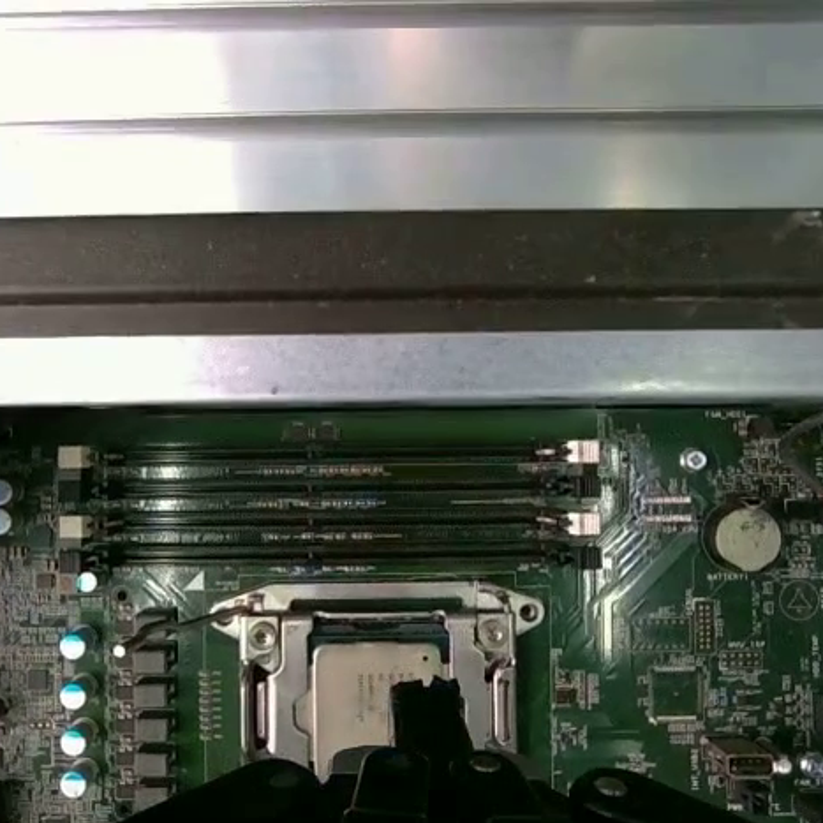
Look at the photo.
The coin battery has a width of 0.023 m.
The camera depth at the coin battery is 0.210 m.
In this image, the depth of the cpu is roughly 0.208 m.
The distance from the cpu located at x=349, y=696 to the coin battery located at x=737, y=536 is 0.127 m.
